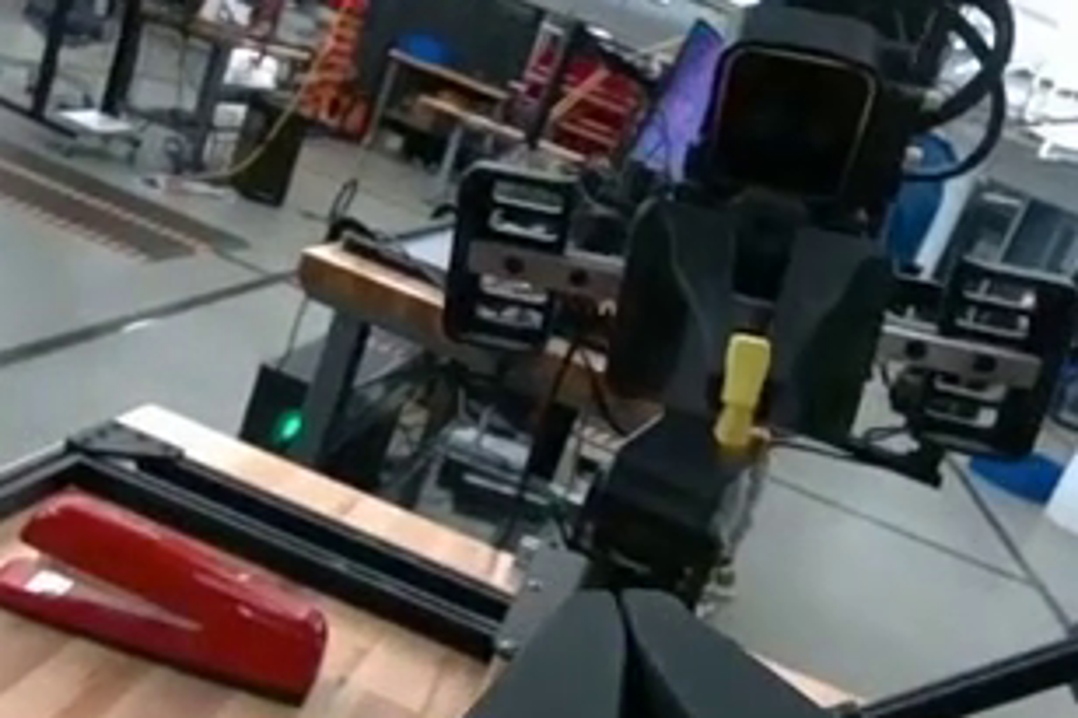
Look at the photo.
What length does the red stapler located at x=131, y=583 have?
16.4 cm.
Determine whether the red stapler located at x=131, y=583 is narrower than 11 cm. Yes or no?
Yes.
